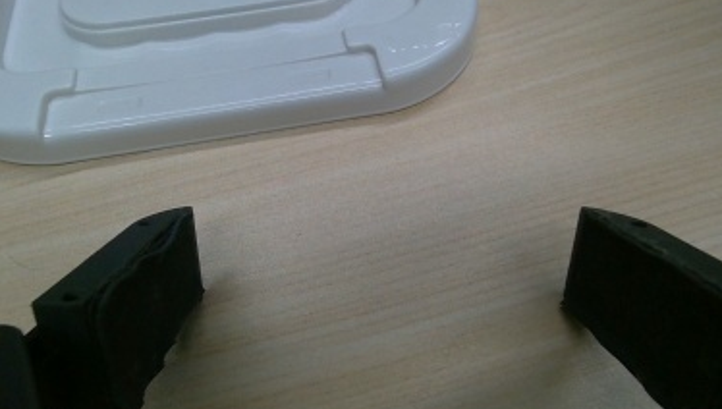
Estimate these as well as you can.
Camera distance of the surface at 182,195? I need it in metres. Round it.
0.11
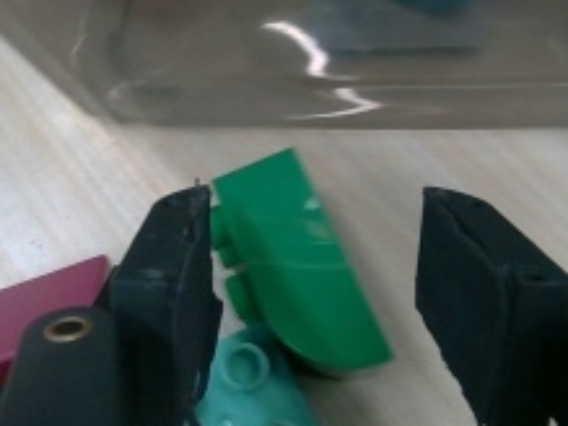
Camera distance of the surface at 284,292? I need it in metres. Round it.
0.11
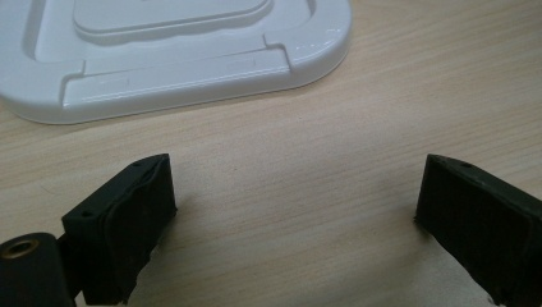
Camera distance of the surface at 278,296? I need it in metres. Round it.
0.09
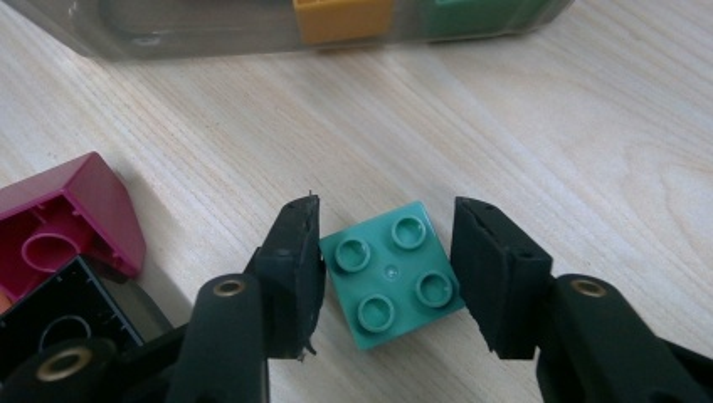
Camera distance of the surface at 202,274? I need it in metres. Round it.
0.12
